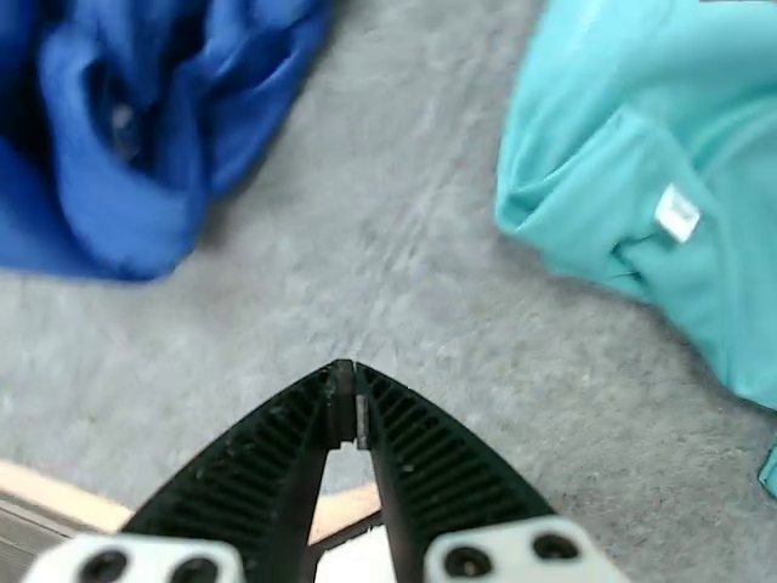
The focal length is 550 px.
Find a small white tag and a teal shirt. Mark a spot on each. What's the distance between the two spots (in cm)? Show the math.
Small white tag: at (678, 215), depth ≈ 19.3 cm
Teal shirt: at (637, 176), depth ≈ 19.0 cm
Difference across the image ≈ 2.0 cm
Depth difference = 19.3 - 19.0 = 0.3 cm
Distance = √(difference across the image² + depth difference²) = √(2.0² + 0.3²) = 2.0 cm
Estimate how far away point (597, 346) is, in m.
0.241
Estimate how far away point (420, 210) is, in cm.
22.3
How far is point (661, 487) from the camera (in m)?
0.262
